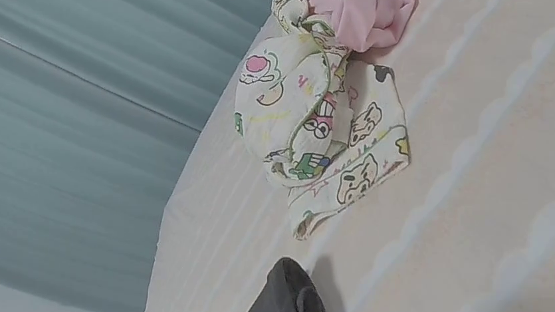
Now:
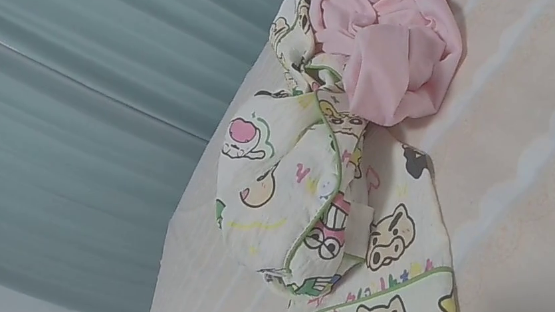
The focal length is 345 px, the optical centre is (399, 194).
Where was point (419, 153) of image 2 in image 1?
[384, 67]
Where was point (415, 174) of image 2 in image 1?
[381, 79]
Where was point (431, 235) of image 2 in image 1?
[392, 111]
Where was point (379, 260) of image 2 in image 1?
[357, 138]
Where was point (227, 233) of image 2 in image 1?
[247, 127]
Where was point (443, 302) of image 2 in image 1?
[398, 142]
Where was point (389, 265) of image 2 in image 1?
[363, 139]
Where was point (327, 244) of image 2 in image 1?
[320, 127]
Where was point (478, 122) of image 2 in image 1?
[423, 40]
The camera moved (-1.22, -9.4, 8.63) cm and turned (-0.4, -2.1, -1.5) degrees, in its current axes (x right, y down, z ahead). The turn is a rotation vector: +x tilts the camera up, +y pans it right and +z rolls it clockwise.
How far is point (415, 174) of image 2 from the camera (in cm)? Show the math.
Match in image 1: (381, 79)
Lens distortion: small
Corrected for the turn = (381, 79) rotated by (0.4, 2.1, 1.5) degrees = (397, 76)
Disparity in y = 76 - 174 = -98 px
Pixels from centre = 76 - 194 = -118 px
Depth = (focal length × move down - pixels from centre × move ahead) / disparity = (345 × (-9.4) - (-118) × 8.63) / (-98) = (-3243 - (-1018.34)) / (-98) = -2224.66 / (-98) = 22.7 cm
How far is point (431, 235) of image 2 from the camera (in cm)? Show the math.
Match in image 1: (392, 111)
Lens distortion: small
Corrected for the turn = (392, 111) rotated by (0.4, 2.1, 1.5) degrees = (407, 108)
Disparity in y = 108 - 235 = -127 px
Pixels from centre = 108 - 194 = -86 px
Depth = (focal length × move down - pixels from centre × move ahead) / disparity = (345 × (-9.4) - (-86) × 8.63) / (-127) = (-3243 - (-742.18)) / (-127) = -2500.82 / (-127) = 19.7 cm
